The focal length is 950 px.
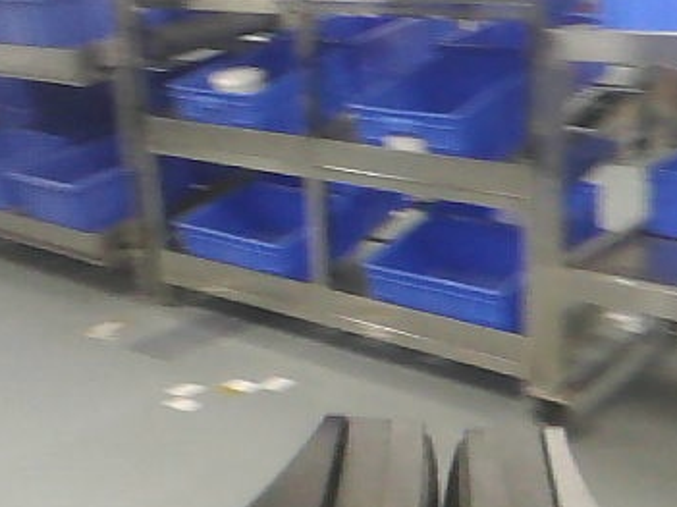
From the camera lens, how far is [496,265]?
7.885 feet

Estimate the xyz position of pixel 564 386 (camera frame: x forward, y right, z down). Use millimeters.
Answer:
(2041, 491, 291)

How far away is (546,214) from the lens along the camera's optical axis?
196.3 cm

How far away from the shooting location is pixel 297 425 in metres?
2.10

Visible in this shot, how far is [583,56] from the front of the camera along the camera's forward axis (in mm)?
1918

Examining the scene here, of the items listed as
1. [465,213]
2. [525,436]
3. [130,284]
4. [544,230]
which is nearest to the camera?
[525,436]

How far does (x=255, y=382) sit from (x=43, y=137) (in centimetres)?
149.3

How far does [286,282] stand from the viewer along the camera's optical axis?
2.49m

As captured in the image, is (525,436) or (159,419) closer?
(525,436)

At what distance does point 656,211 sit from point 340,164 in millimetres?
752

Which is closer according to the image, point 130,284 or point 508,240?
point 508,240

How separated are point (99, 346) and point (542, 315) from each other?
1226mm

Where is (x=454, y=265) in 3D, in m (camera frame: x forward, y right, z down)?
(2.467, 0.302, 0.030)

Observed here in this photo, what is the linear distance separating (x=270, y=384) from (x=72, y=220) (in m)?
0.89

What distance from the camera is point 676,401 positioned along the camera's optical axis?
2111mm

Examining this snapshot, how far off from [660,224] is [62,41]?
1.70m

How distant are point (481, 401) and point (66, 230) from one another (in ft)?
4.62

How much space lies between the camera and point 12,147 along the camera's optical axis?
3348 mm

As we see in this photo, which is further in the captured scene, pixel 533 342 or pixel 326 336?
pixel 326 336

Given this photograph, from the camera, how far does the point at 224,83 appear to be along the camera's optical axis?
2541 millimetres

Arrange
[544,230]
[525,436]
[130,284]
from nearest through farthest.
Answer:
[525,436] → [544,230] → [130,284]

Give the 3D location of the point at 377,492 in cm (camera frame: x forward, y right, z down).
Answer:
(9.6, 0.4, 2.4)

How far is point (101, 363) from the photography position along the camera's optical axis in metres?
2.49
